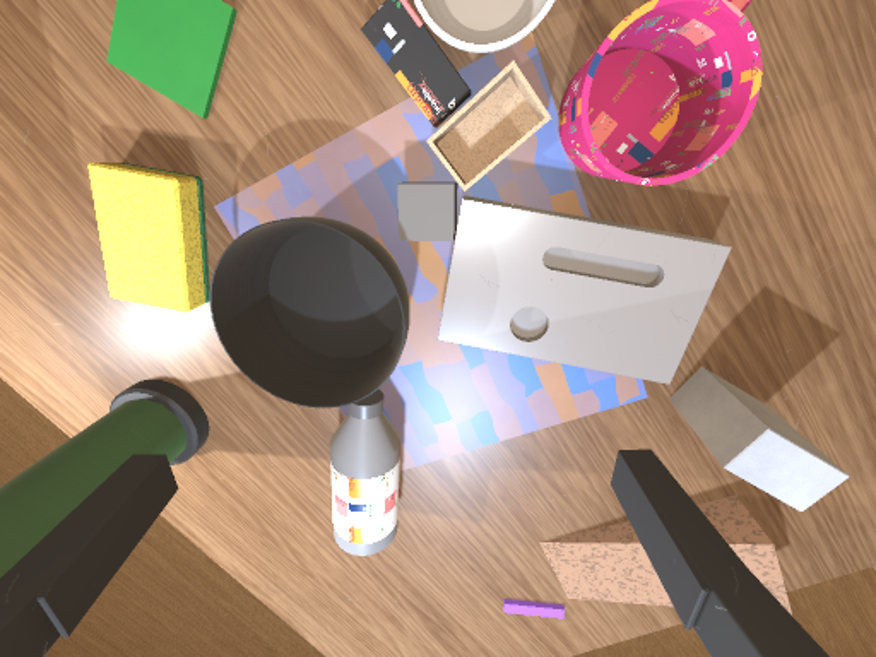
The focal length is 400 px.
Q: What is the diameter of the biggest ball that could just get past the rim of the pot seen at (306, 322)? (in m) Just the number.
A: 0.14
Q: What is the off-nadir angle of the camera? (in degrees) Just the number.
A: 23
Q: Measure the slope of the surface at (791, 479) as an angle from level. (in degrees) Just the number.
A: 0
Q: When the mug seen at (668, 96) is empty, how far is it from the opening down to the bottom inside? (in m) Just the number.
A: 0.07
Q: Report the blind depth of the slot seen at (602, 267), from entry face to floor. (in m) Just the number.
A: 0.01
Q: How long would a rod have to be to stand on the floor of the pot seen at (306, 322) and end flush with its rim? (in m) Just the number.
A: 0.06
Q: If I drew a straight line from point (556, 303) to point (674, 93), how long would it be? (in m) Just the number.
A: 0.15
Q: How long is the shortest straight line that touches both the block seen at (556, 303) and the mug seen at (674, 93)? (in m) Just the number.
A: 0.03
